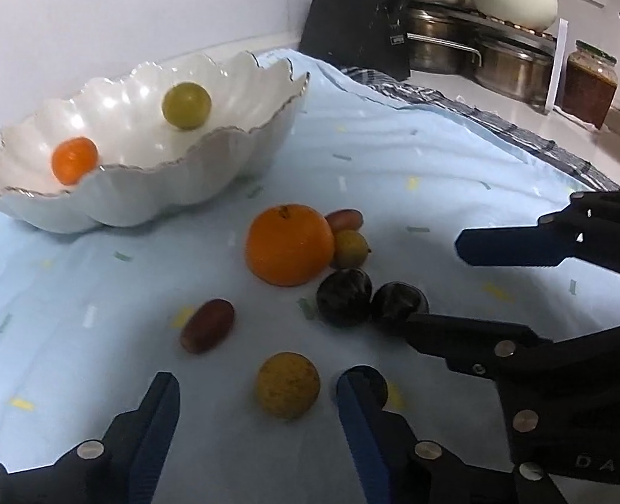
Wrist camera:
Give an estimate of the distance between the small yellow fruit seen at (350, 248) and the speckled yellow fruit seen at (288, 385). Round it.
9 centimeters

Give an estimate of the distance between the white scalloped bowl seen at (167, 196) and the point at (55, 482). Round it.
17 centimeters

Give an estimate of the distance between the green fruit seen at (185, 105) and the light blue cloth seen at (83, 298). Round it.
21 centimeters

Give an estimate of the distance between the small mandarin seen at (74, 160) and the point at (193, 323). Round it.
21 centimeters

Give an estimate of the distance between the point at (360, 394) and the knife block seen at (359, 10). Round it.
51 centimeters

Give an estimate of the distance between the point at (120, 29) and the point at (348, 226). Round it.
37 centimeters

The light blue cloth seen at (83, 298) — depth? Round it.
18 centimeters

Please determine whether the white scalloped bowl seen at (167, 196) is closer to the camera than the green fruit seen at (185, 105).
yes

